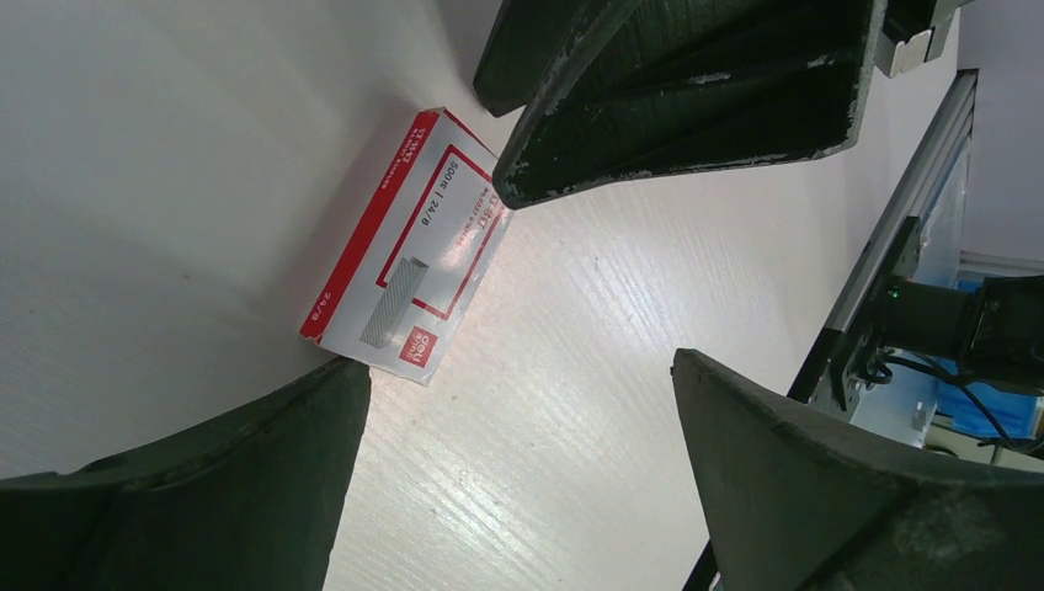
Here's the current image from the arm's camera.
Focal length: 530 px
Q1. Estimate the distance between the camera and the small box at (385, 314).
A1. About 14.2 cm.

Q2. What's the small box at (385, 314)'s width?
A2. About 3.9 cm.

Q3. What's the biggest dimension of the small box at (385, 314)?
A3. About 6.9 cm.

